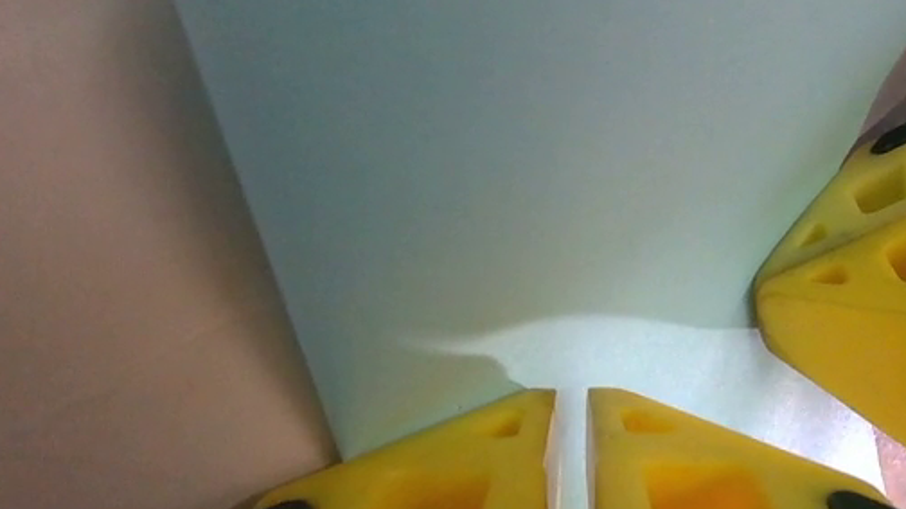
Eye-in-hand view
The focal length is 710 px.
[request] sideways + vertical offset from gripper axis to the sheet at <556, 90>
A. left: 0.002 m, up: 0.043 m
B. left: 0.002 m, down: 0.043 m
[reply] A.
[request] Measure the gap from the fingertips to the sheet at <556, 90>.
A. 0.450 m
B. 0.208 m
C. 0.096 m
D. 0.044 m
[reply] D.
